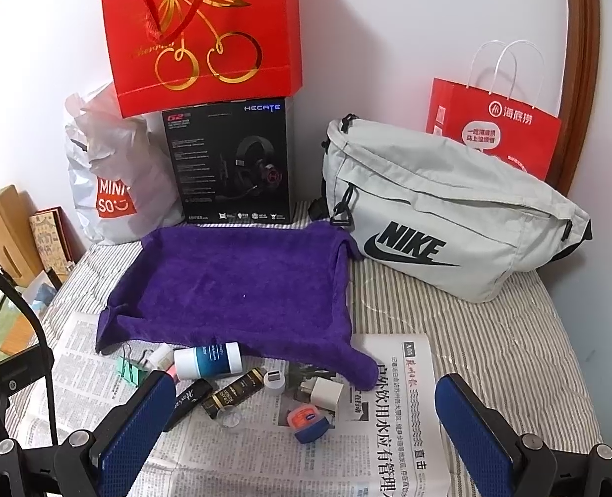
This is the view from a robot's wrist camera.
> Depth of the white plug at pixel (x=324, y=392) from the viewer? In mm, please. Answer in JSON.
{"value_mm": 281}
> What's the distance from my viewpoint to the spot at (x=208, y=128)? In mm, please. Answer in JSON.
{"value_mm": 453}
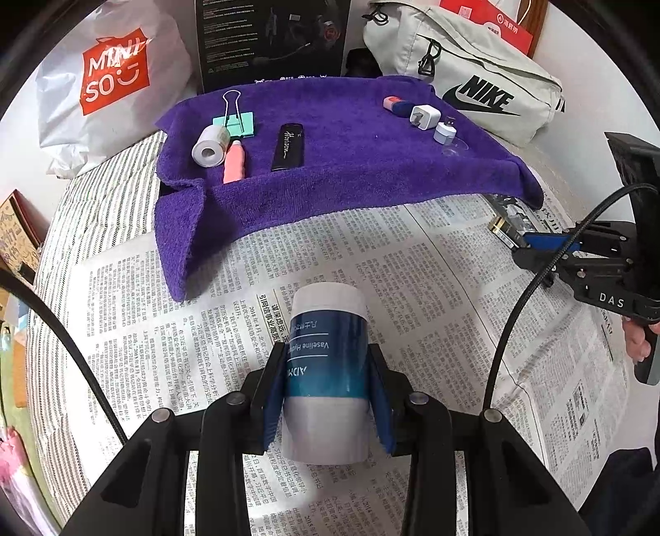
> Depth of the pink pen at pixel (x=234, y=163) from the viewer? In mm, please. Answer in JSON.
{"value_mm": 168}
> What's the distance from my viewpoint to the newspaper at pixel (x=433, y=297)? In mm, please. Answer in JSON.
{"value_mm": 146}
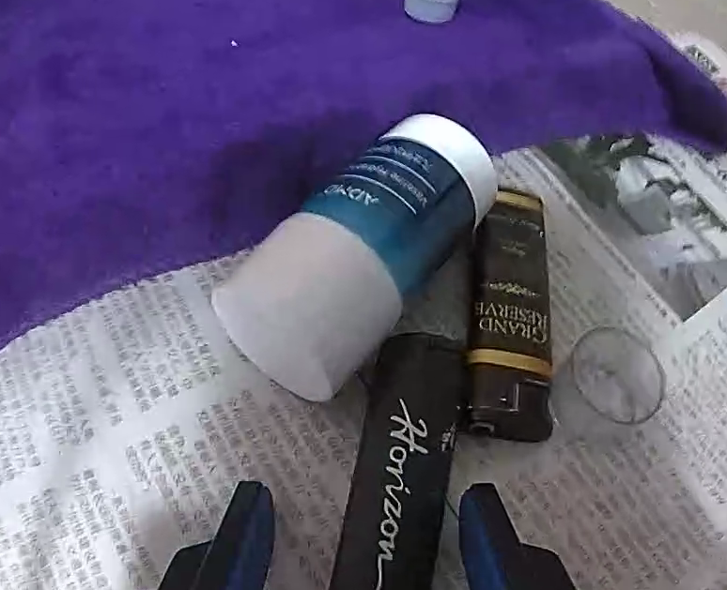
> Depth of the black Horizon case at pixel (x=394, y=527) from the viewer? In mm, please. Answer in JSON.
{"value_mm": 111}
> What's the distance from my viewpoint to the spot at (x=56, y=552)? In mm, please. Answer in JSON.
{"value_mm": 109}
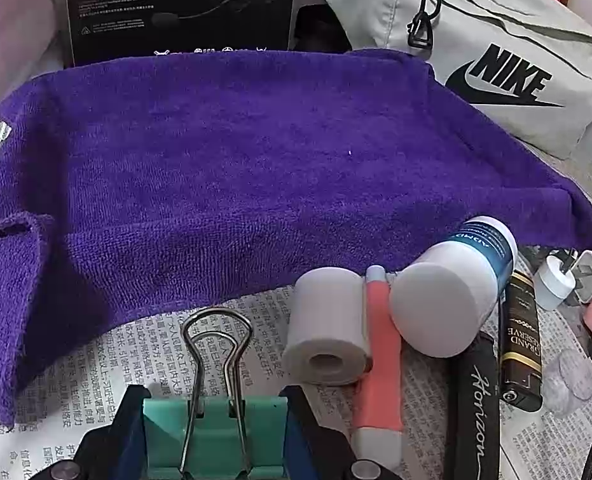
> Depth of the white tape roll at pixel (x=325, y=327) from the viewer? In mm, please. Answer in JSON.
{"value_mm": 117}
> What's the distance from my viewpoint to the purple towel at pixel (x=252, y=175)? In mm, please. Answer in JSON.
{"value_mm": 208}
